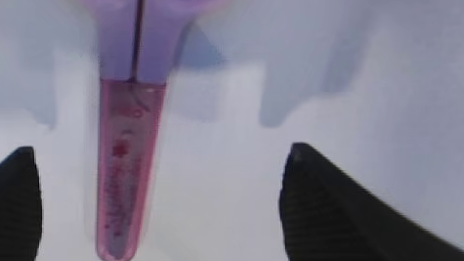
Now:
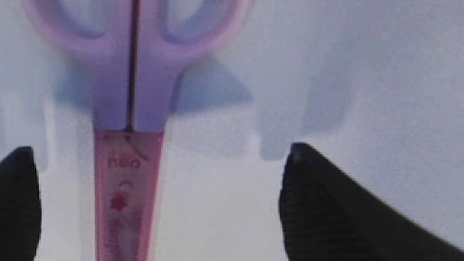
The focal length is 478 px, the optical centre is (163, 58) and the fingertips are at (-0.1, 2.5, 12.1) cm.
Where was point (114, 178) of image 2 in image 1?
[117, 126]
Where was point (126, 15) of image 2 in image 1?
out of view
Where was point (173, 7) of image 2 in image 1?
out of view
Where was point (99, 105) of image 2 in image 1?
[105, 55]
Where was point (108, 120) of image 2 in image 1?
[113, 70]
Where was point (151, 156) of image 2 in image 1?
[153, 107]
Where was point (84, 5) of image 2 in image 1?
out of view
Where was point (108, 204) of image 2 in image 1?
[110, 151]
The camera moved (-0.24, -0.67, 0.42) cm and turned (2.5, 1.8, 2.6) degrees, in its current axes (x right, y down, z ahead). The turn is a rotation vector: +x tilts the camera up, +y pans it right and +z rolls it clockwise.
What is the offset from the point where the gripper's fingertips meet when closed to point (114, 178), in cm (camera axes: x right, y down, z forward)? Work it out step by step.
Match in image 1: (117, 126)
Lens distortion: small
Without the rotation = (117, 126) rotated by (-2.5, -1.8, -2.6) degrees = (105, 150)
Shift in y = 150 - 178 = -28 px
Pixels from centre = 150 - 58 = 92 px
Depth = (focal length × move down - pixels from centre × move ahead) / shift = (478 × (-0.67) - 92 × 0.42) / (-28) = (-320.26 - 38.64) / (-28) = -358.9 / (-28) = 12.8 cm
Right of the camera = (x - centre x) × depth / focal length = (114 - 163) × 12.8 / 478 = -1.3 cm
Down from the camera = (y - centre y) × depth / focal length = (178 - 58) × 12.8 / 478 = 3.2 cm
From the fingertips = (right, down, depth) - fingertips = (-1.3, 3.2, 12.8) - (-0.1, 2.5, 12.1) = (-1.2, 0.7, 0.7) cm
If I closed now, would that point be between the fingertips? yes
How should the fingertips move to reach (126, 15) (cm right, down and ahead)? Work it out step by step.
Match in image 1: out of view, so can't triangulate
Depth ≈ 11.4 cm
Right of the camera = (x - centre x) × depth / focal length = (126 - 163) × 11.4 / 478 = -0.9 cm
Down from the camera = (y - centre y) × depth / focal length = (15 - 58) × 11.4 / 478 = -1.0 cm
From the fingertips = (right, down, depth) - fingertips = (-0.9, -1.0, 11.4) - (-0.1, 2.5, 12.1) = (-0.8, -3.5, -0.7) cm
If I closed now, would that point be between the fingertips? no
